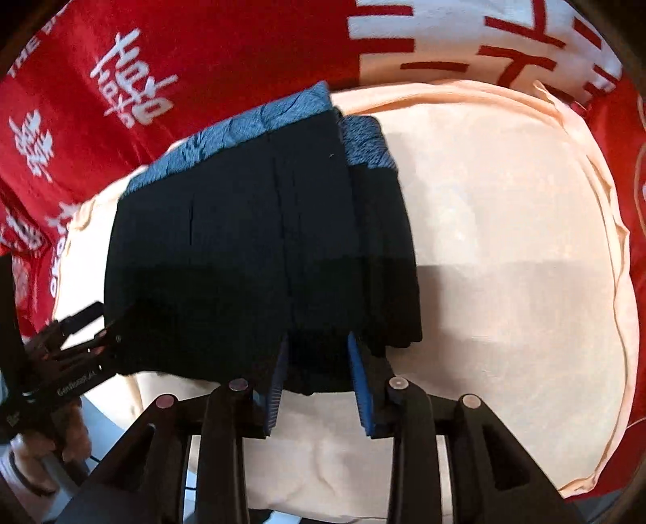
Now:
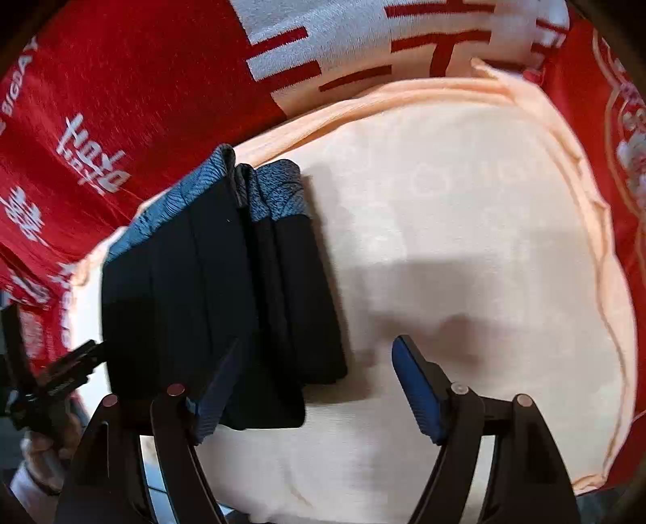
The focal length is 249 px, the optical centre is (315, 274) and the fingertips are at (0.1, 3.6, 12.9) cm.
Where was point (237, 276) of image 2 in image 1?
[337, 214]
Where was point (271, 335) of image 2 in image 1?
[369, 278]
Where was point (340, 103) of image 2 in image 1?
[416, 84]
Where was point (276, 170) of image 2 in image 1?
[368, 123]
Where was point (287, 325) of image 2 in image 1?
[382, 271]
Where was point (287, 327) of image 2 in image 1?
[382, 274]
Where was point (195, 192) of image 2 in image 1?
[285, 119]
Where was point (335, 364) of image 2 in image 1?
[412, 327]
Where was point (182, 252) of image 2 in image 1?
[255, 182]
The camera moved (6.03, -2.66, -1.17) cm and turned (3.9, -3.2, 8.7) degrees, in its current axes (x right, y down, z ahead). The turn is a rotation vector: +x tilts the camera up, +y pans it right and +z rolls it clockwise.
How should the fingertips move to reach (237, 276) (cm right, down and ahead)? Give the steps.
In image 1: (337, 214)
Lens distortion: small
Corrected for the turn = (337, 214) rotated by (-3.9, 3.2, -8.7) degrees = (343, 228)
Shift in x = 343 - 237 = 106 px
Pixels from centre = 343 - 315 = 28 px
Depth = (focal length * move right - pixels from centre * move ahead) / shift = (249 * 6.03 - 28 * (-1.17)) / 106 = (1501.47 - (-32.76)) / 106 = 1534.23 / 106 = 14.5 cm
Right of the camera: about -4.7 cm
Down from the camera: about 0.1 cm
Offset = (right, down, depth) - fingertips = (-4.7, 0.1, 14.5) - (0.1, 3.6, 12.9) = (-4.8, -3.5, 1.6) cm
Would closing now pinch that exact spot? no
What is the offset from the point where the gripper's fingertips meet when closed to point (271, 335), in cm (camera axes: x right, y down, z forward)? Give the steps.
In image 1: (369, 278)
Lens distortion: small
Corrected for the turn = (369, 278) rotated by (-3.9, 3.2, -8.7) degrees = (385, 286)
Shift in x = 385 - 271 = 114 px
Pixels from centre = 385 - 315 = 70 px
Depth = (focal length * move right - pixels from centre * move ahead) / shift = (249 * 6.03 - 70 * (-1.17)) / 114 = (1501.47 - (-81.9)) / 114 = 1583.37 / 114 = 13.9 cm
Right of the camera = (x - centre x) * depth / focal length = (271 - 315) * 13.9 / 249 = -2.5 cm
Down from the camera = (y - centre y) * depth / focal length = (335 - 274) * 13.9 / 249 = 3.4 cm
Offset = (right, down, depth) - fingertips = (-2.5, 3.4, 13.9) - (0.1, 3.6, 12.9) = (-2.6, -0.2, 1.0) cm
Would closing now pinch that exact spot? maybe
